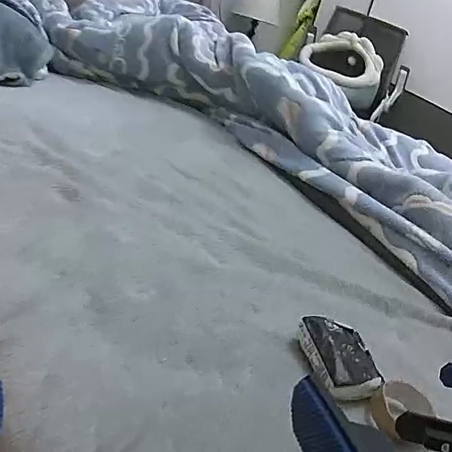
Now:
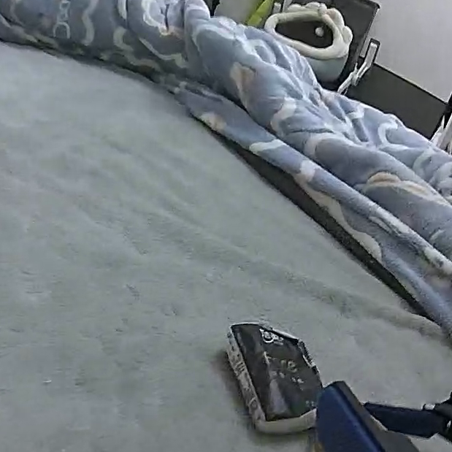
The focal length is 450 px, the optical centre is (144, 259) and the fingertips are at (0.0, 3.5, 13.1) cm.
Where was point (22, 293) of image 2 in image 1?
[133, 292]
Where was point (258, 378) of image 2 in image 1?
[326, 356]
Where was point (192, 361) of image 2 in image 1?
[271, 346]
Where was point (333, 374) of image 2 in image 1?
[381, 360]
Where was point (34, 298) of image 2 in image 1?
[144, 295]
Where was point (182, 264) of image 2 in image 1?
[254, 271]
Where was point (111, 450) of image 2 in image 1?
[215, 411]
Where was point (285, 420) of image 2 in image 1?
[348, 387]
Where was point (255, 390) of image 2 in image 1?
[325, 365]
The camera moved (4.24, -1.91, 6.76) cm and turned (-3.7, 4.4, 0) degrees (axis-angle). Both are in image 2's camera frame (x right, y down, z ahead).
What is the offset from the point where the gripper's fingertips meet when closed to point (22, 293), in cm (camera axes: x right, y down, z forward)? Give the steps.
In image 1: (133, 292)
Lens distortion: small
Without the rotation = (133, 292) rotated by (3.7, -4.4, 0) degrees = (98, 263)
Shift in x = 98 - 22 = 76 px
Pixels from centre = 98 - 144 = -46 px
Depth = (focal length × move right - pixels from centre × move ahead) / shift = (450 × 4.24 - (-46) × 6.76) / 76 = (1908 - (-310.96)) / 76 = 2218.96 / 76 = 29.2 cm
Right of the camera ≈ -8.2 cm
Down from the camera ≈ 2.3 cm
From the fingertips = (right, down, depth) - fingertips = (-8.2, 2.3, 29.2) - (0.0, 3.5, 13.1) = (-8.2, -1.2, 16.1) cm
Would the fingertips close on that exact spot? no
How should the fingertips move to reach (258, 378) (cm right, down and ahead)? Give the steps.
In image 1: (326, 356)
Lens distortion: large, but it has little effect on this depth
Without the rotation = (326, 356) rotated by (3.7, -4.4, 0) degrees = (285, 324)
Shift in y = 324 - 378 = -54 px
Pixels from centre = 324 - 259 = 65 px
Depth = (focal length × move down - pixels from centre × move ahead) / shift = (450 × (-1.91) - 65 × 6.76) / (-54) = (-859.5 - 439.4) / (-54) = -1298.9 / (-54) = 24.1 cm
Right of the camera ≈ 6.4 cm
Down from the camera ≈ 6.7 cm
From the fingertips = (right, down, depth) - fingertips = (6.4, 6.7, 24.1) - (0.0, 3.5, 13.1) = (6.4, 3.2, 11.0) cm
Would the fingertips close on that exact spot? no
